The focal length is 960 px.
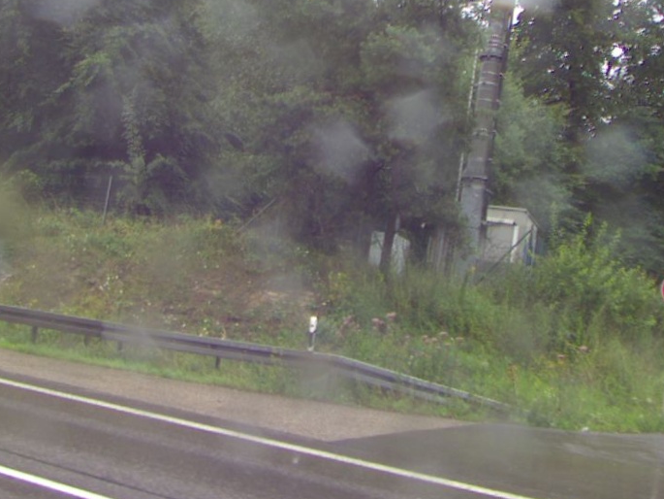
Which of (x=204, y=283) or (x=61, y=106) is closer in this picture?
(x=204, y=283)

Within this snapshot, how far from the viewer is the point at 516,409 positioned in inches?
634

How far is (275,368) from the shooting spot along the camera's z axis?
16.3 meters

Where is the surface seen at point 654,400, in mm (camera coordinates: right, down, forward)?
(5523, 2522, 17186)

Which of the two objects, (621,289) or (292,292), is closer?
(292,292)

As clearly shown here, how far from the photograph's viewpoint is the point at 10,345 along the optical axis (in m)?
17.4

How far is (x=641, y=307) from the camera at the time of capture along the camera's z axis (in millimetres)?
22243

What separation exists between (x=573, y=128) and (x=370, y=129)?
29285mm

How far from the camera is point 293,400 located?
14987 millimetres

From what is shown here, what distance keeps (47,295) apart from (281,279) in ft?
16.6

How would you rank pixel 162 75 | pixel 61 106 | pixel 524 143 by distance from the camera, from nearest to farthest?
pixel 162 75
pixel 61 106
pixel 524 143

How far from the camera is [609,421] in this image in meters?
16.3

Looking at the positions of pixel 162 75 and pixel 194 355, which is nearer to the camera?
pixel 194 355

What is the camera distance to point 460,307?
64.9ft

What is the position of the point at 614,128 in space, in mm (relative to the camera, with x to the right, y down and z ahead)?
(13143, -5456, 47205)

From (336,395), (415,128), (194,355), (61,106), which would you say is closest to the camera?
(336,395)

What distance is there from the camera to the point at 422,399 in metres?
16.0

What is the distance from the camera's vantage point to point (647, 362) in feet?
63.1

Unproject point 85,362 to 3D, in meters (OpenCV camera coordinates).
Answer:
(-4.38, 1.92, 16.54)

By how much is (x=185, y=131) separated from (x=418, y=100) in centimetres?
937

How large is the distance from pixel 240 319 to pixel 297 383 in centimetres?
272

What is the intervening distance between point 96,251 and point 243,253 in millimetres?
3450

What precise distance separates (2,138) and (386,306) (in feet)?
55.1
